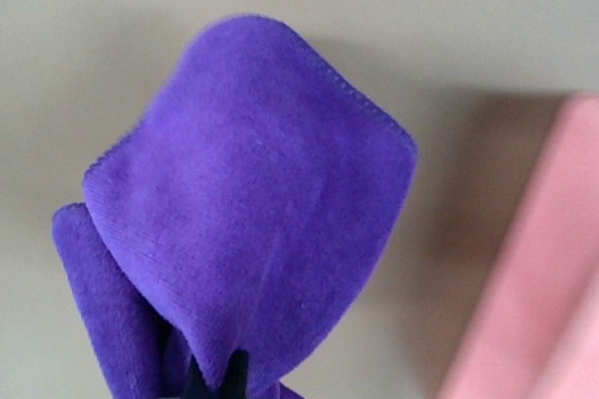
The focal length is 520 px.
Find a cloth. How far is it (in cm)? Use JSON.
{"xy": [231, 228], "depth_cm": 16.5}
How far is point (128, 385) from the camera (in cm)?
16.8
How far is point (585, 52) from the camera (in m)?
0.304
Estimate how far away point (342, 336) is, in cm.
39.8
